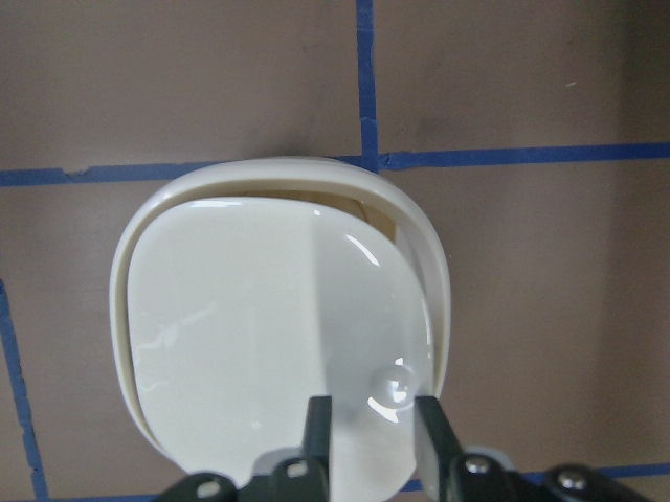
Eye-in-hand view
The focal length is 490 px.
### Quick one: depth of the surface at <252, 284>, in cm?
17.6 cm

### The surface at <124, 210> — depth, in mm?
307 mm

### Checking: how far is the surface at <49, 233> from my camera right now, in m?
0.308 m

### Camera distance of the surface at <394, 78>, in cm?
29.5 cm

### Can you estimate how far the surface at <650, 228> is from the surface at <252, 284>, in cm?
28.2 cm

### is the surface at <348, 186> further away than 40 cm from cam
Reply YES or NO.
NO

